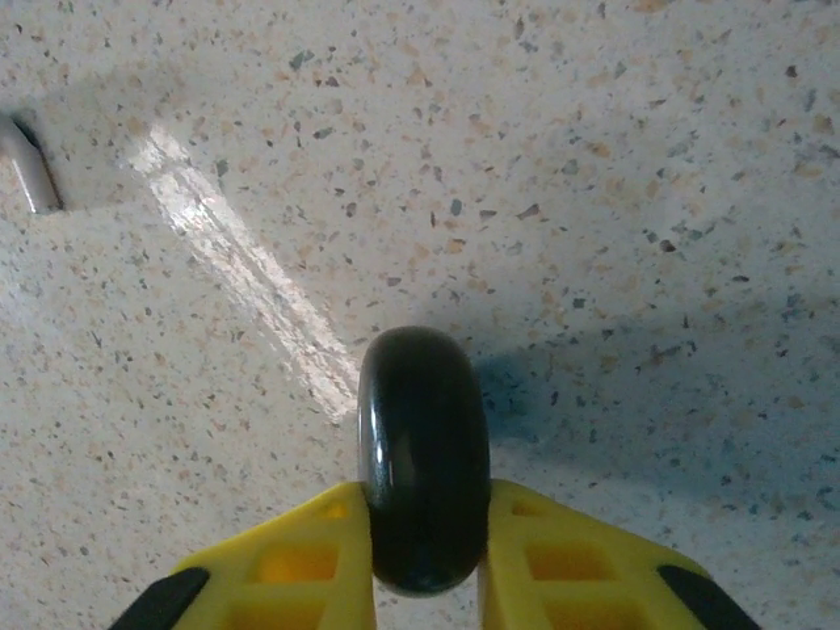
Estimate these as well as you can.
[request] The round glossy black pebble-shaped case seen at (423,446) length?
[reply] Around 4.4 centimetres.
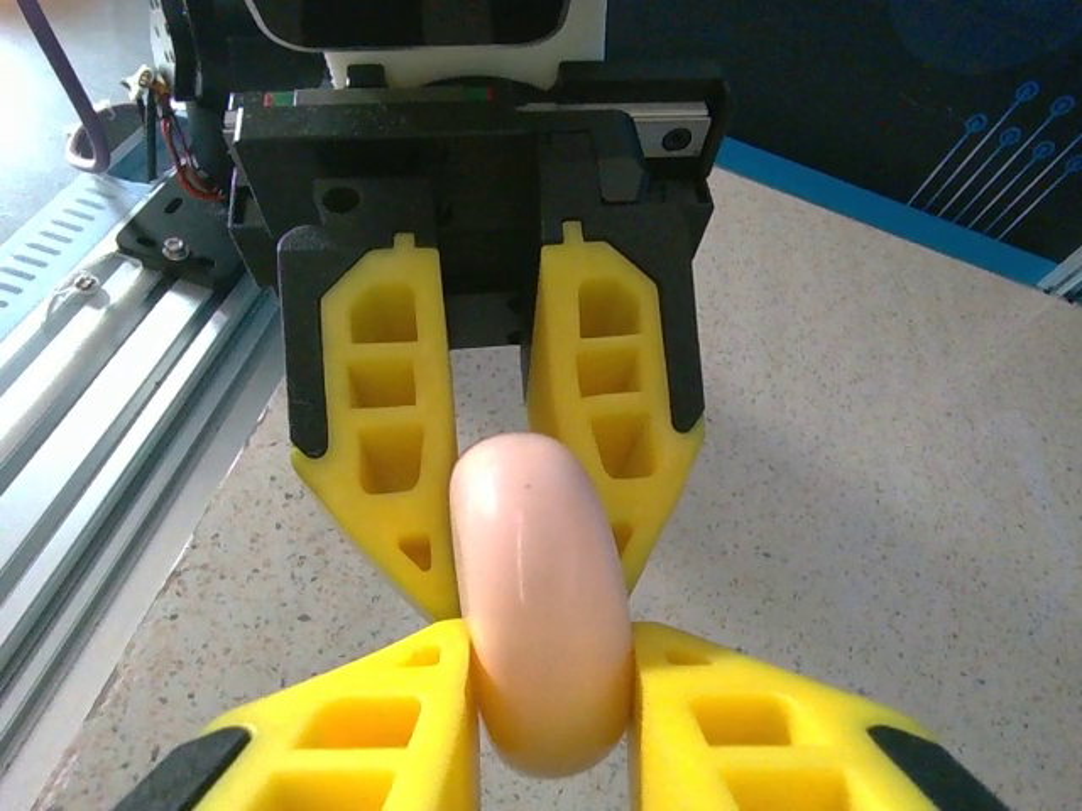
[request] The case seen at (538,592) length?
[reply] Around 4.4 centimetres.
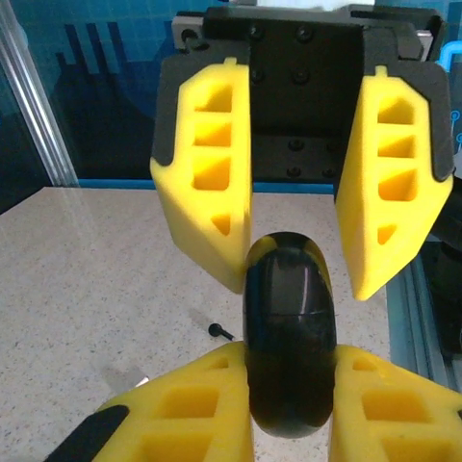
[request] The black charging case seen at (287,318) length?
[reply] Around 4.4 centimetres.
